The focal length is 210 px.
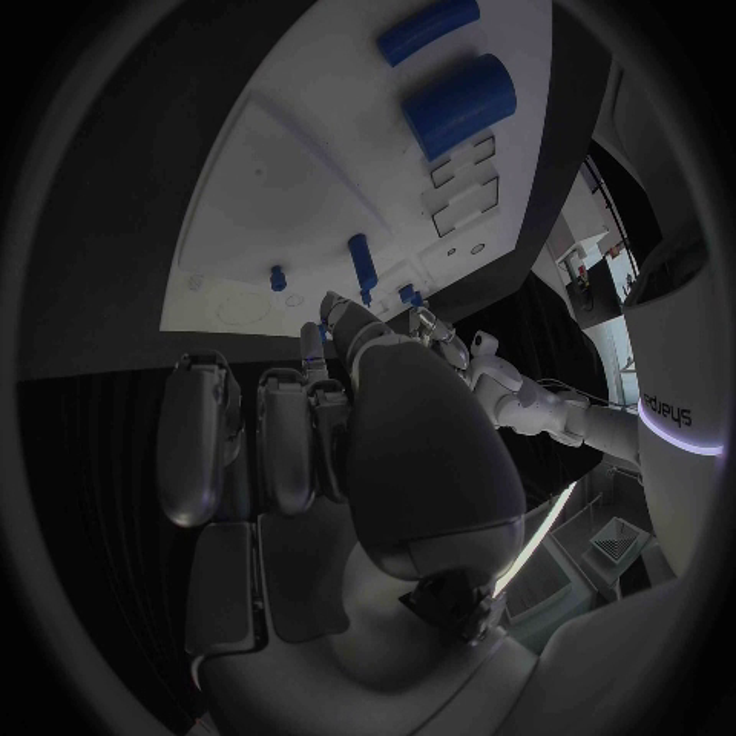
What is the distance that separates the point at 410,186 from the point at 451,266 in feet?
0.566

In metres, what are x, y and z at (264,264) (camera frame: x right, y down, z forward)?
(-0.078, -0.065, 0.146)

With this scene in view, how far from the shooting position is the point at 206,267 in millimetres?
118

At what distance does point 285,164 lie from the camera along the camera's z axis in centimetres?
8.6

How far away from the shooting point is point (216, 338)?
235 mm

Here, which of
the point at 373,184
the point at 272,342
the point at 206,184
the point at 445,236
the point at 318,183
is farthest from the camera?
the point at 272,342

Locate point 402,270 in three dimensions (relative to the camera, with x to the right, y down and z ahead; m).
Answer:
(0.053, -0.103, 0.261)

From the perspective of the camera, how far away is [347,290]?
9.87 inches

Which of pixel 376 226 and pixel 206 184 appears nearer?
pixel 206 184

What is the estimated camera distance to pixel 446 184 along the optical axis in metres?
0.131

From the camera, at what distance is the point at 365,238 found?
0.164m

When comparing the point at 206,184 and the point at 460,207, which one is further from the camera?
the point at 460,207

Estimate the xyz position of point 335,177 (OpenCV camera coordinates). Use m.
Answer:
(-0.017, -0.093, 0.105)

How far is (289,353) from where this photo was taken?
401mm

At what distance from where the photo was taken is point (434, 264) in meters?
0.267

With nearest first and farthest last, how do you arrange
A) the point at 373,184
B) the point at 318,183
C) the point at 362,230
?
the point at 318,183, the point at 373,184, the point at 362,230

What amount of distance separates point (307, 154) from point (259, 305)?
6.29 inches

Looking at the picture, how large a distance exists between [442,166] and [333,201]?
82 mm

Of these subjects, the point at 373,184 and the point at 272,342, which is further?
the point at 272,342

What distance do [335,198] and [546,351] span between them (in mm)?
1535

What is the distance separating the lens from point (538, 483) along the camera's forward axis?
3.109 ft

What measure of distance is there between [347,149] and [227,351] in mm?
287
